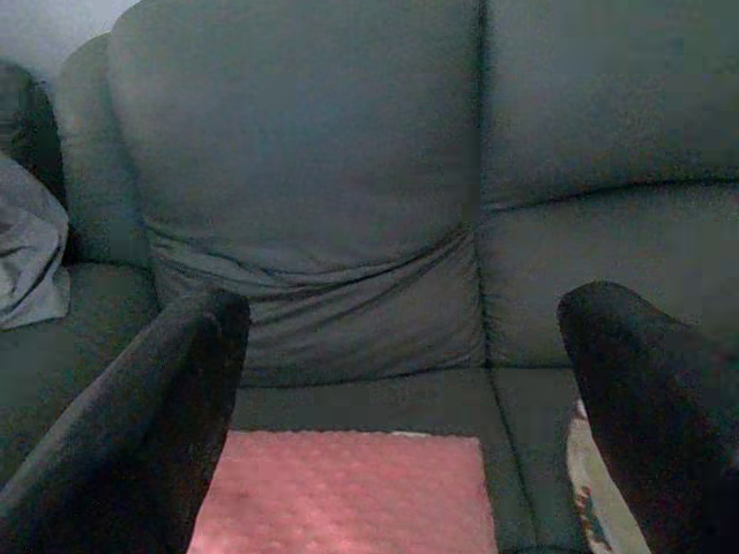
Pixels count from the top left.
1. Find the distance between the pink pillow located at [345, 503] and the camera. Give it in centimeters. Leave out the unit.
36.1
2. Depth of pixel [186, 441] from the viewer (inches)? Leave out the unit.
2.7
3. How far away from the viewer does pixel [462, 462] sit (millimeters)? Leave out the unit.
426
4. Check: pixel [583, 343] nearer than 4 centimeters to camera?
no
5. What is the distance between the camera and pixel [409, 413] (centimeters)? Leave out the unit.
56.3
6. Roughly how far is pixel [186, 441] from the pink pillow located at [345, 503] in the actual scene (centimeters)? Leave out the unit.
33.0
